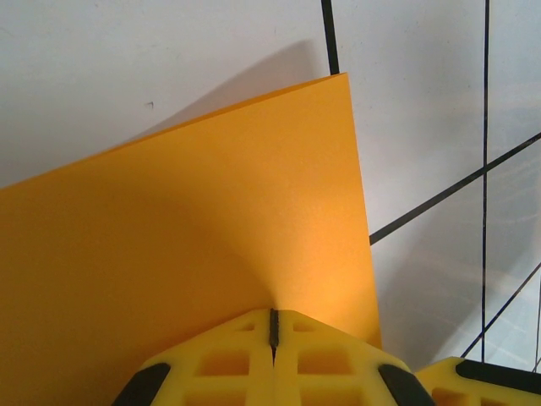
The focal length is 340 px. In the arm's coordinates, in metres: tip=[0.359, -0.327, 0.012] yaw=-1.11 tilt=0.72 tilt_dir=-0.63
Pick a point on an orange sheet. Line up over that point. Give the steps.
Orange sheet: pixel (226, 215)
Spot straight below the gripper: (269, 324)
Error right in the picture ~ -0.014 m
Error up in the picture ~ 0.034 m
Picture right, in the arm's axes = (cos(yaw), sin(yaw)) = (cos(-1.11), sin(-1.11)) = (0.445, -0.896)
Picture up, in the arm's axes = (-sin(yaw), cos(yaw)) = (0.896, 0.445)
Move = error right * picture right + error up * picture up = -0.014 * (0.445, -0.896) + 0.034 * (0.896, 0.445) = (0.024, 0.028) m
Goal = tip + move = (0.359, -0.327) + (0.024, 0.028) = (0.383, -0.299) m
Length of the move = sqrt(0.024**2 + 0.028**2) = 0.037 m
Already lined up (within 0.02 m)? 0.037 >= 0.02, so no
